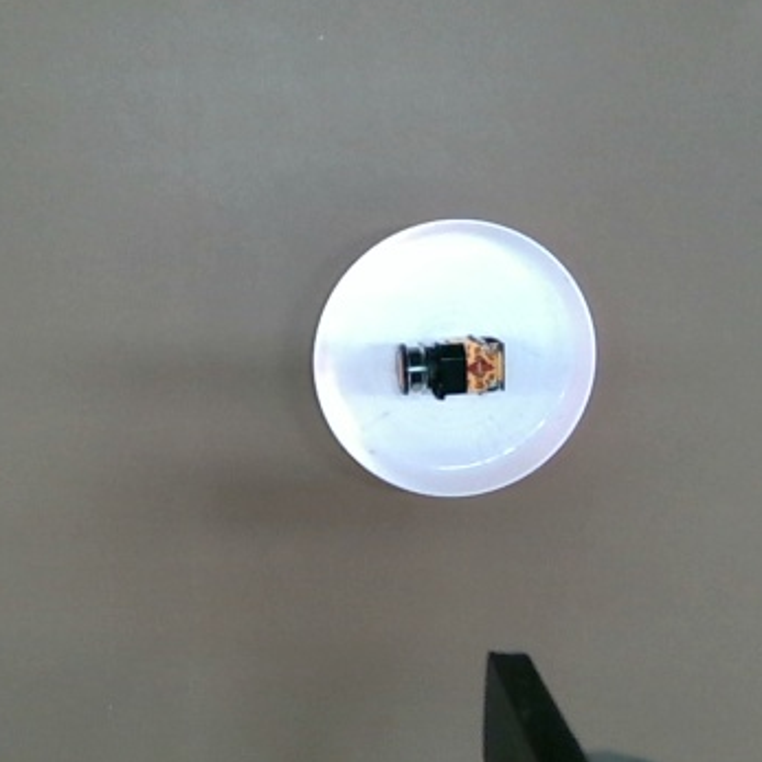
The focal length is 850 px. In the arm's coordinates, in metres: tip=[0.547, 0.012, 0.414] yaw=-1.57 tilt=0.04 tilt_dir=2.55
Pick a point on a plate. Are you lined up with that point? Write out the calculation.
Plate: at (442, 282)
Spot straight below the gripper: (291, 359)
Error right in the picture ≈ 0.100 m
Error up in the picture ≈ 0.051 m
Picture right, in the arm's axes = (cos(yaw), sin(yaw)) = (cos(-1.57), sin(-1.57)) = (0.001, -1.000)
Picture up, in the arm's axes = (-sin(yaw), cos(yaw)) = (1.000, 0.001)
Move = error right · picture right + error up · picture up = 0.100 · (0.001, -1.000) + 0.051 · (1.000, 0.001) = (0.051, -0.100) m
Target = tip + move = (0.547, 0.012) + (0.051, -0.100) = (0.598, -0.088) m
Length of the move = √(0.051² + (-0.100)²) = 0.112 m
Lined up (within 0.02 m)? 0.112 ≥ 0.02, so no
